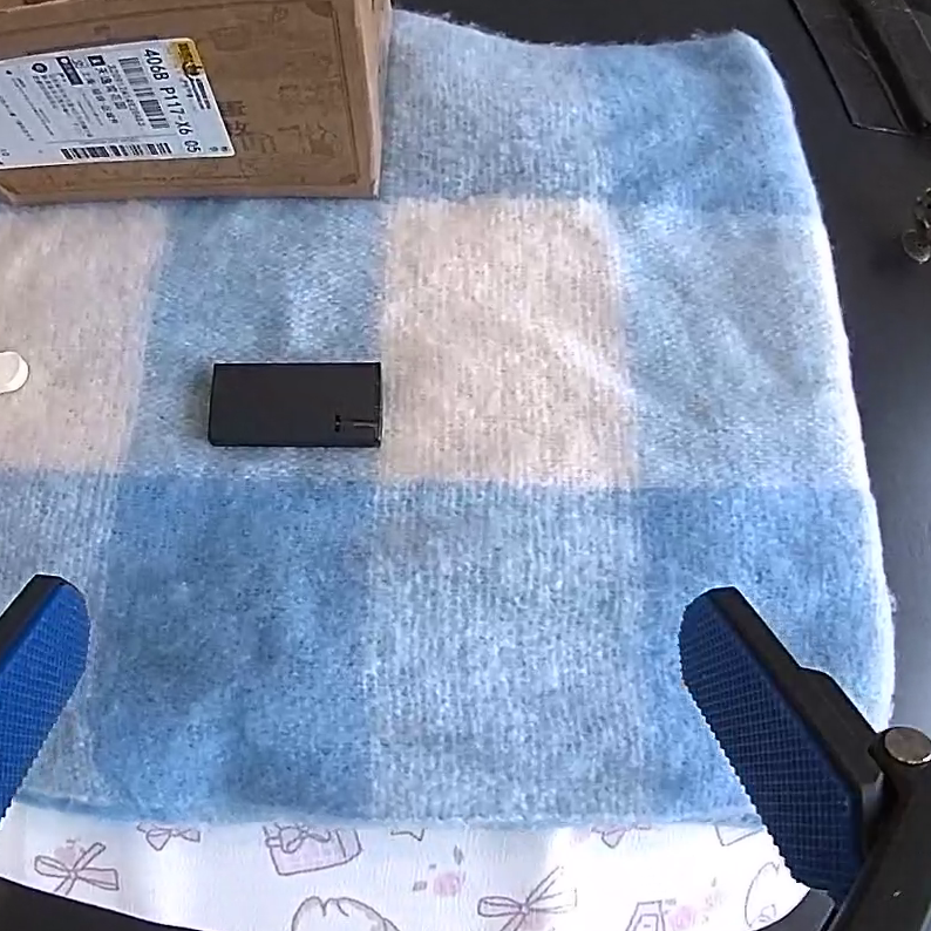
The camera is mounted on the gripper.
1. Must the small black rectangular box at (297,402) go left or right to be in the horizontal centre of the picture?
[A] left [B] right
B
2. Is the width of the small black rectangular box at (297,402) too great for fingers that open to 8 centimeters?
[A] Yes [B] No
B
